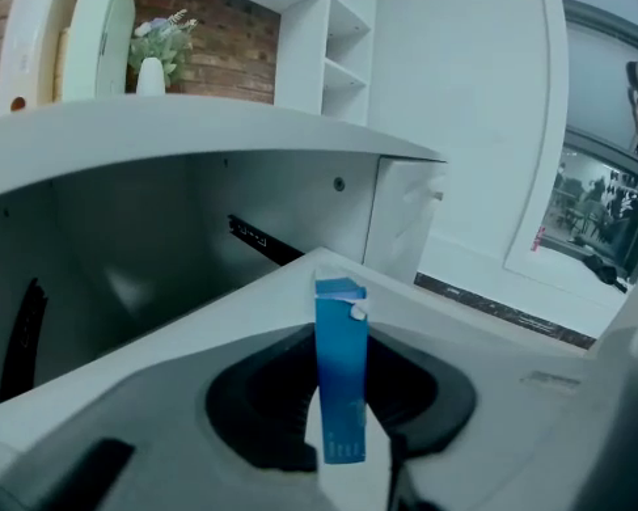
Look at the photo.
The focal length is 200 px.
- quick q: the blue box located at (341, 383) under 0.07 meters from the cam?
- nope
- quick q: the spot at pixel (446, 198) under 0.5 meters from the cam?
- nope
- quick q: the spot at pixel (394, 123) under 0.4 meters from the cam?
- nope
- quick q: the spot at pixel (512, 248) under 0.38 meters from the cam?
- nope
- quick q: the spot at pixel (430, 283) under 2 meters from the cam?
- yep
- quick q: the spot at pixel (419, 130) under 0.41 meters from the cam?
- nope
